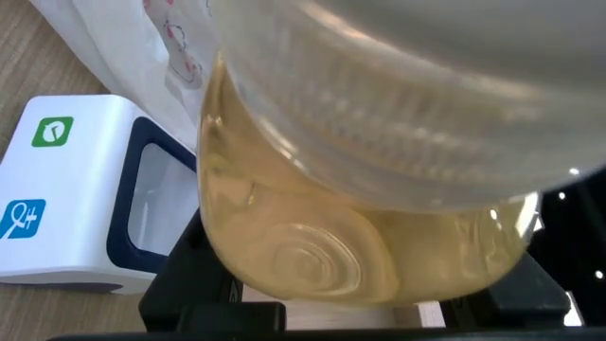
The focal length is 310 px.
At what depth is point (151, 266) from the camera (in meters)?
0.175

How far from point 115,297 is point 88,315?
0.074 feet

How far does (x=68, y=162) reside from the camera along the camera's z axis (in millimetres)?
148

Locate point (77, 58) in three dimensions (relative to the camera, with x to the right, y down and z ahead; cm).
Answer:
(-14.5, -7.2, 19.8)

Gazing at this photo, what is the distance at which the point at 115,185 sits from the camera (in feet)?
0.500

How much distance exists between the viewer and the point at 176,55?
347 millimetres

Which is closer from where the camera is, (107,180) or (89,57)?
(107,180)

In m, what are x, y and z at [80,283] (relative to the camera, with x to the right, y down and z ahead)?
(-0.116, 0.060, 0.160)

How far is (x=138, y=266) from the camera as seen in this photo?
6.47 inches

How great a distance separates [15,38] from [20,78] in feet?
0.070

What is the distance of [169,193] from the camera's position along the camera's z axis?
7.49 inches

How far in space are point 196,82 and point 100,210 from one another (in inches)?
10.55

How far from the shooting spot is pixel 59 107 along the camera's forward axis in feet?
0.533

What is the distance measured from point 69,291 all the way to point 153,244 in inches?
2.29

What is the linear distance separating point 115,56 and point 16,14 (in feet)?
0.155

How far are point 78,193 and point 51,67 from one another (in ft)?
0.306

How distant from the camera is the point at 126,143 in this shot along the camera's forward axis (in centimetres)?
16.4

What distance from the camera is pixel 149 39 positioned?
0.193m

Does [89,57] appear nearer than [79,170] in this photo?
No

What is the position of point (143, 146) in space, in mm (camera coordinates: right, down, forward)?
(-90, -13, 175)
